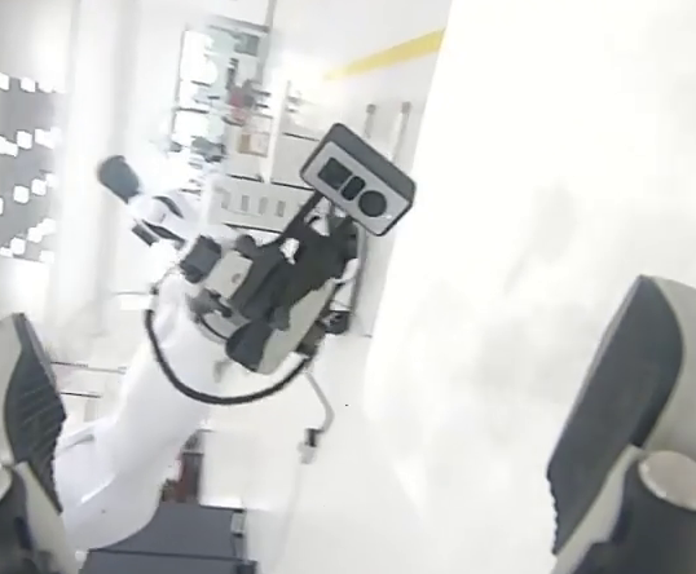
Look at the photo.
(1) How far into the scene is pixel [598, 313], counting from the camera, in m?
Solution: 0.347 meters
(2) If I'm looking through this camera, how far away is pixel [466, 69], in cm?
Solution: 58.8 centimeters
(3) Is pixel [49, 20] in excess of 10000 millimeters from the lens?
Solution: no
